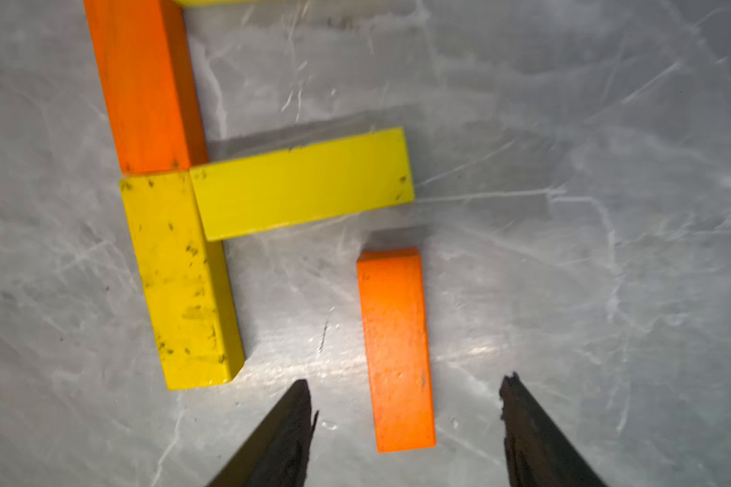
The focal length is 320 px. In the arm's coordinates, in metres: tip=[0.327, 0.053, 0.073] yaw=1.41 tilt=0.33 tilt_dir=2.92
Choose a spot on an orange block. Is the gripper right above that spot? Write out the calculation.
Orange block: pixel (395, 347)
Going straight down, the gripper lands at: (407, 322)
Offset right in the picture ≈ -0.005 m
Offset up in the picture ≈ -0.012 m
Picture right, in the arm's axes = (cos(yaw), sin(yaw)) = (cos(1.41), sin(1.41)) = (0.160, 0.987)
Picture up, in the arm's axes = (-sin(yaw), cos(yaw)) = (-0.987, 0.160)
Move = offset right * picture right + offset up * picture up = -0.005 * (0.160, 0.987) + (-0.012) * (-0.987, 0.160) = (0.011, -0.007) m
Target = tip + move = (0.327, 0.053) + (0.011, -0.007) = (0.338, 0.046) m
Distance to move = sqrt(0.011^2 + (-0.007)^2) = 0.013 m
Lined up (within 0.02 m)? 0.013 < 0.02, so yes
